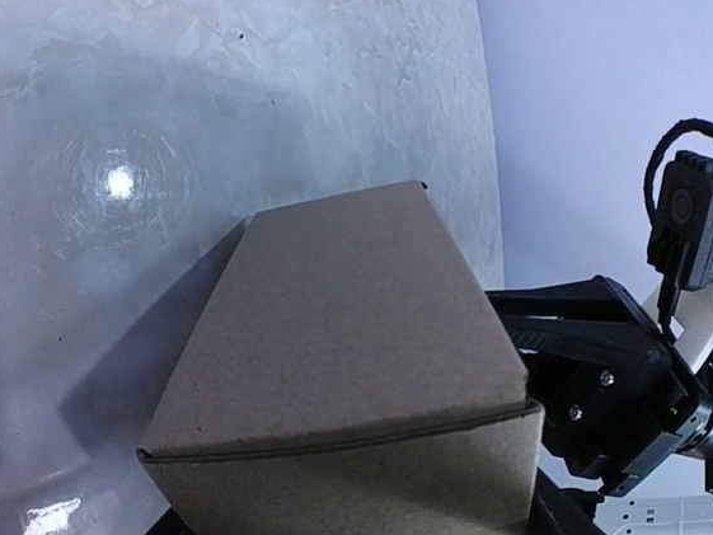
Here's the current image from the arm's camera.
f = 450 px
[INFO] the spot at pixel [60, 192] z-depth: 10 cm
[INFO] farther object (the spot at pixel [498, 19] | the spot at pixel [99, 501]): The spot at pixel [498, 19]
[INFO] camera range to the spot at pixel [547, 160]: 60 cm
[INFO] the spot at pixel [248, 500] distance to camera: 6 cm
[INFO] the spot at pixel [207, 220] z-depth: 14 cm
